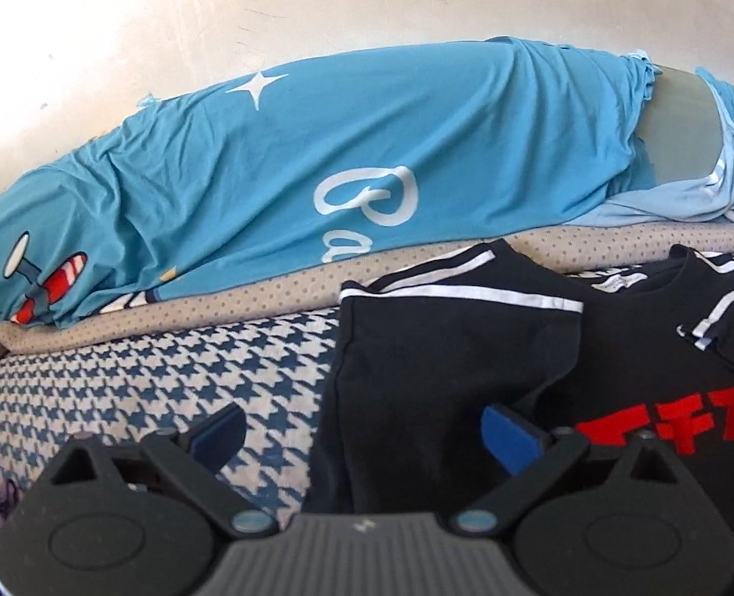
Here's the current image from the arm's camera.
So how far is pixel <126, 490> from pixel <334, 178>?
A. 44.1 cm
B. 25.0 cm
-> B
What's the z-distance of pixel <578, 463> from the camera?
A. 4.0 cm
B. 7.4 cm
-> B
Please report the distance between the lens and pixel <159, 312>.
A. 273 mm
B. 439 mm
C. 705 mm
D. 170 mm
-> A
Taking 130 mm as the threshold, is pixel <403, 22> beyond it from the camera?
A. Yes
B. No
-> A
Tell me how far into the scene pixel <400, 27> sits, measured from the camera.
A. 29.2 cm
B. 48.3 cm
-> A
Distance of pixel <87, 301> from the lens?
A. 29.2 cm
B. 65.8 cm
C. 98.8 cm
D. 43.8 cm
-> A
